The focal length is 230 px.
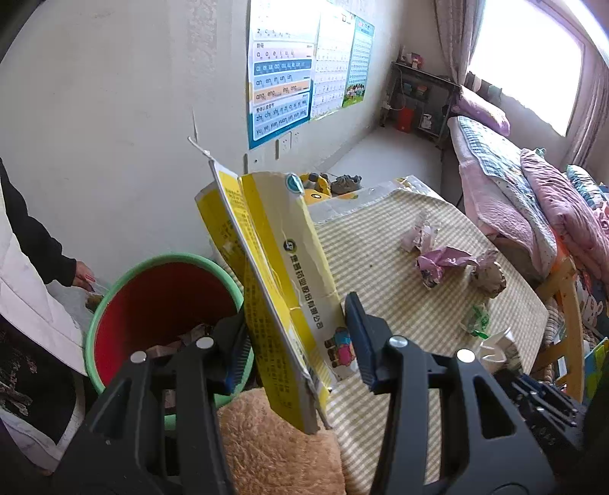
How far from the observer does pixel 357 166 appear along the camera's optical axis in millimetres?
1473

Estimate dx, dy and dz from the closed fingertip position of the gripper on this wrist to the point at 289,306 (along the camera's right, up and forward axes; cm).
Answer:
(-0.6, 0.5, -2.8)

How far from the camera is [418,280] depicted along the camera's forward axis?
343 millimetres

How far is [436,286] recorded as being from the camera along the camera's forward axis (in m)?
0.337

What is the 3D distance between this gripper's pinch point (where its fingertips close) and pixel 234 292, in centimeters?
16.8

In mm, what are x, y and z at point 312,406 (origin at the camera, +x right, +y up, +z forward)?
(4, -72, 82)

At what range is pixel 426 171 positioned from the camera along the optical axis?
62.08 inches

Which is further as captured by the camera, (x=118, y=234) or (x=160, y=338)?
(x=118, y=234)

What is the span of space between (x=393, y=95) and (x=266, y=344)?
2.606 metres

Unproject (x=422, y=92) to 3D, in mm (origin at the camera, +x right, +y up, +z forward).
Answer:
(1256, 1542, 1869)

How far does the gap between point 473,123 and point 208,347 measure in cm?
207.6

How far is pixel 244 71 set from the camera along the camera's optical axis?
500 mm

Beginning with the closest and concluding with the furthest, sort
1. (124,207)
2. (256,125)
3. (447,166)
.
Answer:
(124,207) < (256,125) < (447,166)

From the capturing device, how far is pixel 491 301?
1.037 ft

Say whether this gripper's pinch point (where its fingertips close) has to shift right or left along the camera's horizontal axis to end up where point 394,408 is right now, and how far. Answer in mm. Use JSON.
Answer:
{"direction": "right", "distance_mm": 25}

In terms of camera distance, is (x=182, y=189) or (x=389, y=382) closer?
(x=389, y=382)

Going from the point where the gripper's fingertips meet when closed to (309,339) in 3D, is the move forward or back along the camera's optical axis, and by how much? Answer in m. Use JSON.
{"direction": "back", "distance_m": 0.028}

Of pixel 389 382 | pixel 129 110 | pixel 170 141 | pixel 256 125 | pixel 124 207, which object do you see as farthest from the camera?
pixel 256 125

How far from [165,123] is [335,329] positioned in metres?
0.516

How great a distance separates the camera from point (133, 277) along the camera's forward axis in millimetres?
284

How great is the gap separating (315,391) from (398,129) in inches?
101.70

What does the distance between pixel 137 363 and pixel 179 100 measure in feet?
1.730

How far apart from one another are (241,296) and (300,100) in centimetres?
81.5

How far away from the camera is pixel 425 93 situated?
1858 mm

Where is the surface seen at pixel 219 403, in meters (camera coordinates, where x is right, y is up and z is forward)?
(-0.083, -0.164, 0.182)

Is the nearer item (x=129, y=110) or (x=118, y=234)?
(x=129, y=110)

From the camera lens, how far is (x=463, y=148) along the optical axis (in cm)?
96.0
